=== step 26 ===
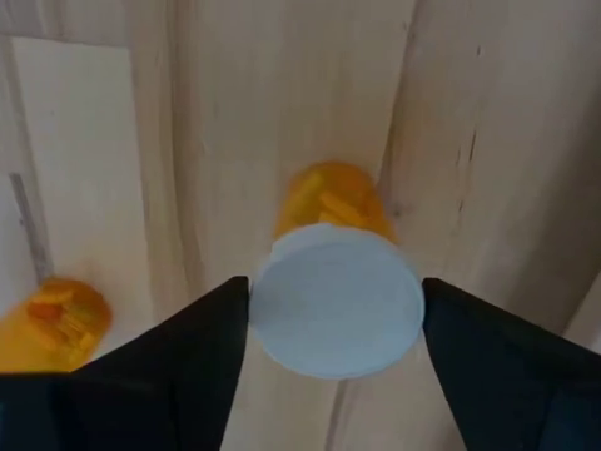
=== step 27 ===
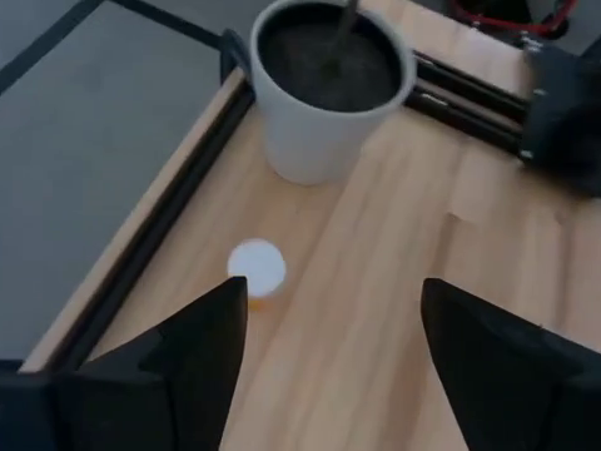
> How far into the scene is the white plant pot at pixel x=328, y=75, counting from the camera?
33.3cm
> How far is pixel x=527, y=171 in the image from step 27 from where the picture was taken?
48.1cm
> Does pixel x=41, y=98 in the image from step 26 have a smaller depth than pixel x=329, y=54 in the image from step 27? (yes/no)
yes
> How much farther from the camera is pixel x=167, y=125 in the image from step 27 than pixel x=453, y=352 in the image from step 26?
132.1cm
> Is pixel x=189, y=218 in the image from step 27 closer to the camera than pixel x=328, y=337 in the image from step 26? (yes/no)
no
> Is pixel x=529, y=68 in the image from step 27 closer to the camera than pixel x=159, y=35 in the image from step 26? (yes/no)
no
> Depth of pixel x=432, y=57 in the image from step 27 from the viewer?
50.5cm
